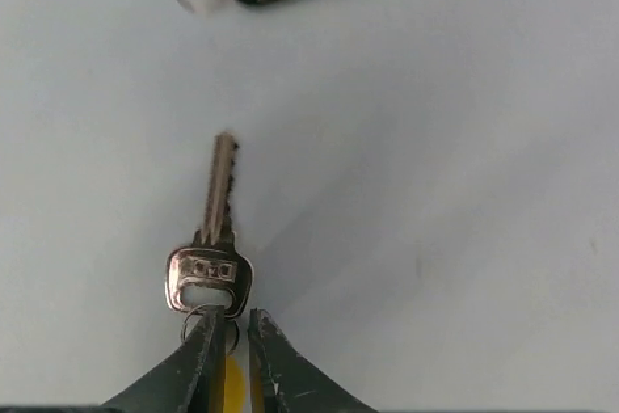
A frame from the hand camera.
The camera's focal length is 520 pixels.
[request] Tell me the sideways distance I'd have to cover to line up with the silver key located at 210,264. In m, please.
[reply] left by 0.007
[request] After a 0.02 m push forward along its pointing axis, is the end effector still shy of the silver key located at 210,264?
[reply] nope
[request] How far must the fingertips go to be at the yellow tag in m? Leave out the unit.
[reply] 0.021
